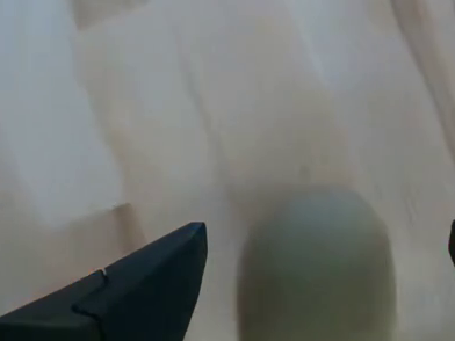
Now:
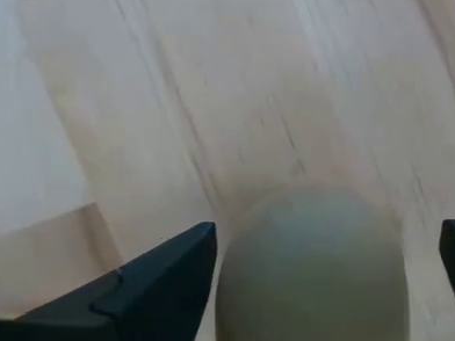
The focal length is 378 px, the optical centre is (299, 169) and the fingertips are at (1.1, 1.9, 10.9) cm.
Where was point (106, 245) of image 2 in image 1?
[137, 238]
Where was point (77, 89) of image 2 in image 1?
[118, 107]
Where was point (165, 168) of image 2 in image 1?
[190, 173]
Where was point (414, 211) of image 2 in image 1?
[403, 211]
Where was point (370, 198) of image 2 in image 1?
[365, 199]
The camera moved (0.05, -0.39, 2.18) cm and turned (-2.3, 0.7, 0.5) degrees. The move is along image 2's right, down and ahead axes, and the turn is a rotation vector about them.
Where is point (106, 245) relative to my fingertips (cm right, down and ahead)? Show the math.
Same point in image 1: (137, 238)
Lens distortion: small
Corrected for the turn = (137, 238) rotated by (2.3, -0.7, -0.5) degrees = (133, 224)
Shift in x = 133 - 106 = 27 px
Pixels from centre = 133 - 299 = -166 px
Depth = (focal length * move right - pixels from centre * move ahead) / shift = (378 * 0.05 - (-166) * 2.18) / 27 = (18.9 - (-361.88)) / 27 = 380.78 / 27 = 14.1 cm
Right of the camera = (x - centre x) * depth / focal length = (106 - 299) * 14.1 / 378 = -7.2 cm
Down from the camera = (y - centre y) * depth / focal length = (245 - 169) * 14.1 / 378 = 2.8 cm
Offset = (right, down, depth) - fingertips = (-7.2, 2.8, 14.1) - (1.1, 1.9, 10.9) = (-8.3, 0.9, 3.2) cm
Between the fingers? no
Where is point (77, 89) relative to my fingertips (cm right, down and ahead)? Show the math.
Same point in image 1: (118, 107)
Lens distortion: small
Corrected for the turn = (118, 107) rotated by (2.3, -0.7, -0.5) degrees = (110, 93)
Shift in x = 110 - 77 = 33 px
Pixels from centre = 110 - 299 = -189 px
Depth = (focal length * move right - pixels from centre * move ahead) / shift = (378 * 0.05 - (-189) * 2.18) / 33 = (18.9 - (-412.02)) / 33 = 430.92 / 33 = 13.1 cm
Right of the camera = (x - centre x) * depth / focal length = (77 - 299) * 13.1 / 378 = -7.7 cm
Down from the camera = (y - centre y) * depth / focal length = (89 - 169) * 13.1 / 378 = -2.8 cm
Offset = (right, down, depth) - fingertips = (-7.7, -2.8, 13.1) - (1.1, 1.9, 10.9) = (-8.8, -4.7, 2.2) cm
Between the fingers? no
